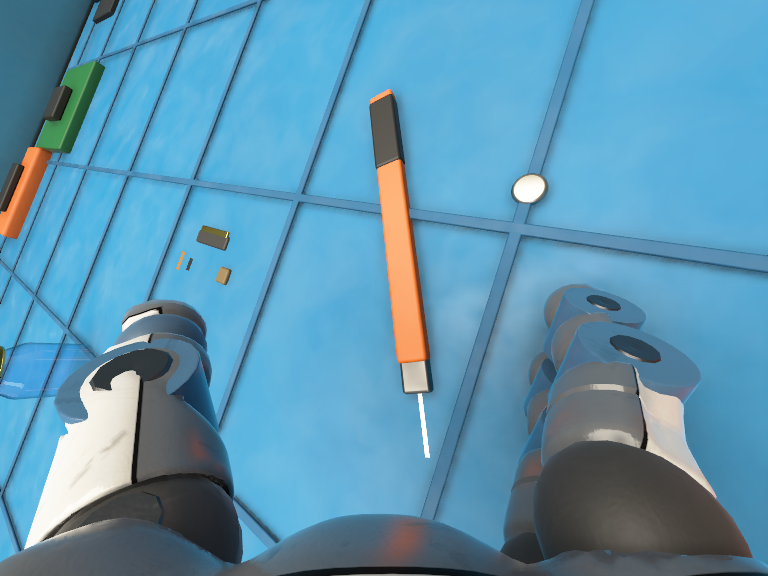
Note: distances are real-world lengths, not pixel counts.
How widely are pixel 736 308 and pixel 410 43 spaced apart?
0.725 ft

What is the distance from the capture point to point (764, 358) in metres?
0.098

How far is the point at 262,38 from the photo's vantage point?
0.287 m

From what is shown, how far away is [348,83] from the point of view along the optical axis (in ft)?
0.715

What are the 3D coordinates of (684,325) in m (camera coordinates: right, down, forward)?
(0.110, 0.014, 0.108)

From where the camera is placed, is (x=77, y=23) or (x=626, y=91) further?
(x=77, y=23)

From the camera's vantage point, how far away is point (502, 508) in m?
0.122

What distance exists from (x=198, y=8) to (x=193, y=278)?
368mm

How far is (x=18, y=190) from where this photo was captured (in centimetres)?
52.5

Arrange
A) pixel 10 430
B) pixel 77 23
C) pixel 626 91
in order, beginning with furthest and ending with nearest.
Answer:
pixel 77 23 > pixel 10 430 > pixel 626 91

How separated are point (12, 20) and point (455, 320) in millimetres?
1021

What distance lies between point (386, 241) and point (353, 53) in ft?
0.528

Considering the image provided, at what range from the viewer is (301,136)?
0.230 m

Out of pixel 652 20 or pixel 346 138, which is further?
pixel 346 138

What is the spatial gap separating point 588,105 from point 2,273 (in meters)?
0.874

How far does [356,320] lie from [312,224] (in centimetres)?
7.8

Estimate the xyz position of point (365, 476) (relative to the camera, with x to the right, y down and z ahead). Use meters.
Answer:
(-0.009, 0.096, 0.151)

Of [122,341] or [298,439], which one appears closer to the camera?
[122,341]

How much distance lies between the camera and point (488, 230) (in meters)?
0.146

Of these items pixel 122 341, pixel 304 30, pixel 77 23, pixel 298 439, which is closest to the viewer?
pixel 122 341

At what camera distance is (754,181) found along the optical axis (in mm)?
108

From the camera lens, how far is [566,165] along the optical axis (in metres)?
0.138

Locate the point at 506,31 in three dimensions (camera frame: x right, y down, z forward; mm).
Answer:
(69, -144, 167)
